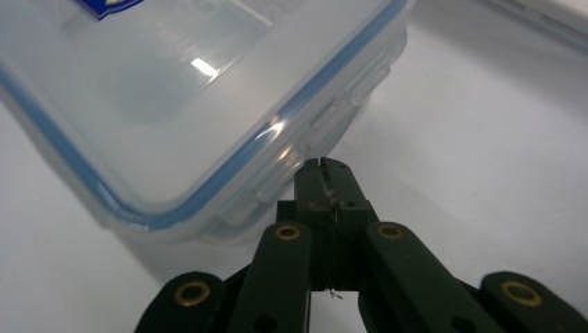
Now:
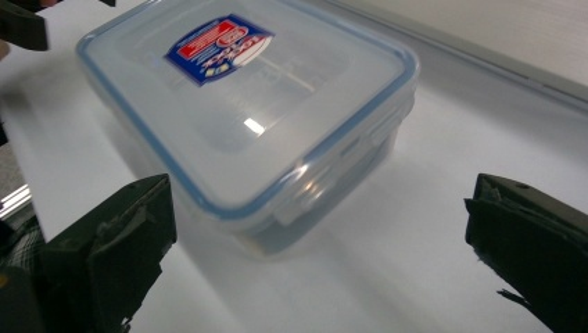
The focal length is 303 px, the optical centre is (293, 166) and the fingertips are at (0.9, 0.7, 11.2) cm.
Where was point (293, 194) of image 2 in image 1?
[249, 181]
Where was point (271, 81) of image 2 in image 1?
[207, 11]
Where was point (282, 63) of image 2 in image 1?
out of view
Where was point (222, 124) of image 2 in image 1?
[141, 77]
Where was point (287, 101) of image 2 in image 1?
[236, 41]
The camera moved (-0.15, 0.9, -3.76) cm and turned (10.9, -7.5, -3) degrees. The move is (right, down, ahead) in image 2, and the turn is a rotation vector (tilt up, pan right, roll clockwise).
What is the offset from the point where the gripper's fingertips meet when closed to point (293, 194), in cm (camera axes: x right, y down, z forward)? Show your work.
Match in image 1: (249, 181)
Lens distortion: small
With the camera's turn undone = (249, 181) rotated by (-10.9, 7.5, 3) degrees = (286, 238)
Shift in y = 238 - 194 = 44 px
Pixels from centre = 238 - 166 = 72 px
Depth = (focal length * move down - pixels from centre * move ahead) / shift = (303 * 0.9 - 72 * (-3.76)) / 44 = (272.7 - (-270.72)) / 44 = 543.42 / 44 = 12.4 cm
Right of the camera = (x - centre x) * depth / focal length = (293 - 293) * 12.4 / 303 = 0.0 cm
Down from the camera = (y - centre y) * depth / focal length = (194 - 166) * 12.4 / 303 = 1.1 cm
From the fingertips = (right, down, depth) - fingertips = (0.0, 1.1, 12.4) - (0.9, 0.7, 11.2) = (-0.9, 0.4, 1.2) cm
Between the fingers? maybe
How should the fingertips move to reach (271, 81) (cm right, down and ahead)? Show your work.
Match in image 1: (207, 11)
Lens distortion: small
With the camera's turn undone = (207, 11) rotated by (-10.9, 7.5, 3) degrees = (259, 78)
Shift in x = 259 - 271 = -12 px
Pixels from centre = 259 - 293 = -34 px
Depth = (focal length * move right - pixels from centre * move ahead) / shift = (303 * (-0.15) - (-34) * (-3.76)) / (-12) = (-45.45 - 127.84) / (-12) = -173.29 / (-12) = 14.4 cm
Right of the camera = (x - centre x) * depth / focal length = (271 - 293) * 14.4 / 303 = -1.0 cm
Down from the camera = (y - centre y) * depth / focal length = (81 - 166) * 14.4 / 303 = -4.0 cm
From the fingertips = (right, down, depth) - fingertips = (-1.0, -4.0, 14.4) - (0.9, 0.7, 11.2) = (-1.9, -4.7, 3.2) cm
Between the fingers? no
